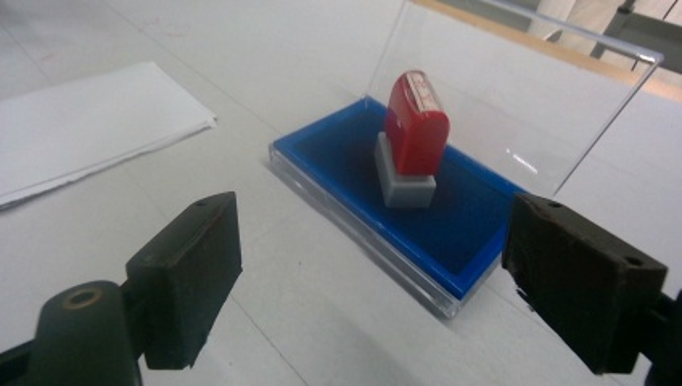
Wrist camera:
**Question:** Point (420,78) is how far from the camera in metres?
**Answer:** 0.165 m.

**Question:** Point (660,225) is how far from the camera in metres?
**Answer:** 0.211 m.

**Question:** Point (521,118) is how far from the camera in metres?
**Answer:** 0.204 m.

**Question:** Point (393,351) is how far from the camera in metres?
**Answer:** 0.147 m.

